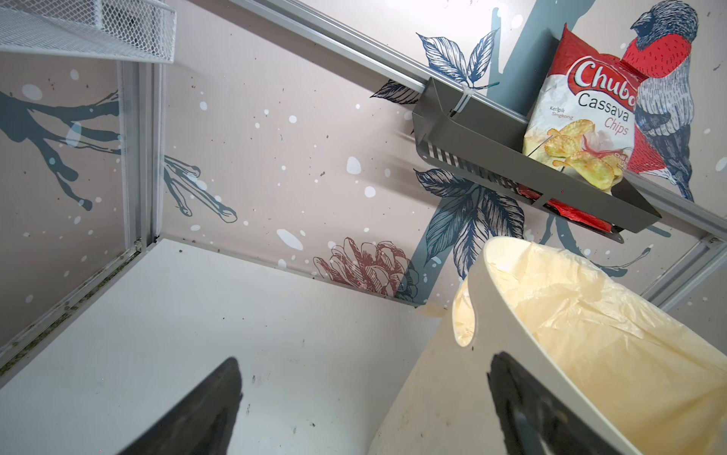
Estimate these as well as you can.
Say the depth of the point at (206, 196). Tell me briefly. Somewhere near 502 millimetres.
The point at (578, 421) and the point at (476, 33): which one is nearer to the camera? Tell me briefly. The point at (578, 421) is closer.
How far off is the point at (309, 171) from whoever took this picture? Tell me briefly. About 496 millimetres from the camera.
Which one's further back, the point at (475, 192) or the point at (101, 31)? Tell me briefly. Probably the point at (475, 192).
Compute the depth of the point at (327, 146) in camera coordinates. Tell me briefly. I'd estimate 478 millimetres.
